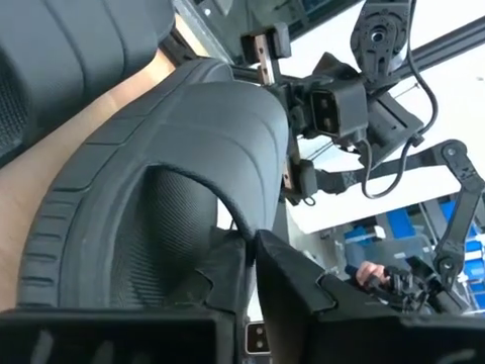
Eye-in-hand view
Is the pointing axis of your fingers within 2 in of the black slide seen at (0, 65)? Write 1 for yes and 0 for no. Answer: 0
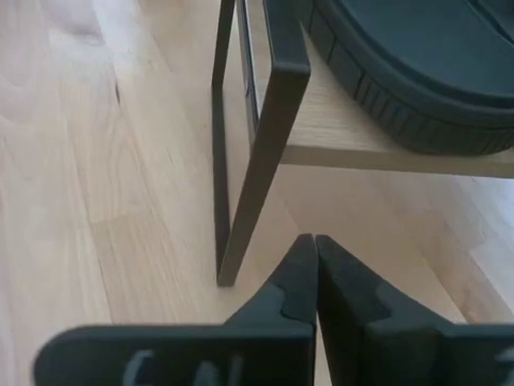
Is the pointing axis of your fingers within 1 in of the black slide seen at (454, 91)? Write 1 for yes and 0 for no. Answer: 0
